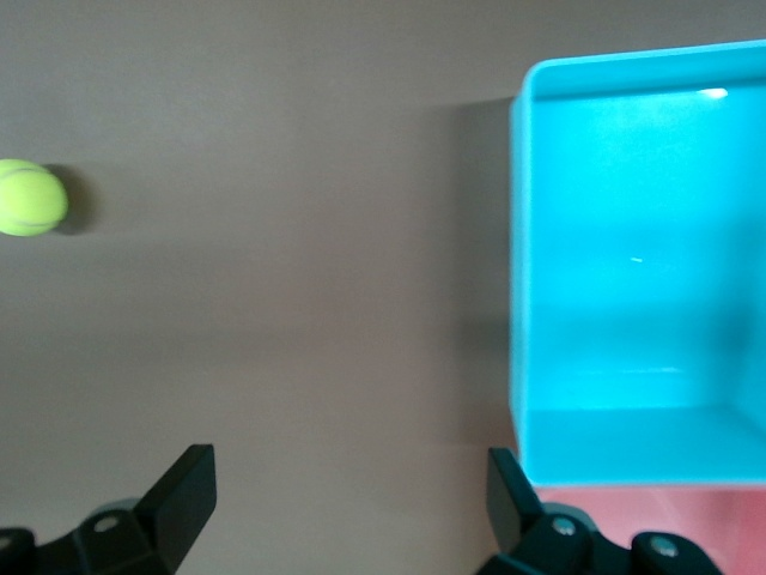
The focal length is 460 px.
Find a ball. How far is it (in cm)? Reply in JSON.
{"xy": [30, 198], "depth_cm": 38.4}
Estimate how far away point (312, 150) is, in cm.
41.4
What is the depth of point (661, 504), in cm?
49.5
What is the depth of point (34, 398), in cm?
49.5
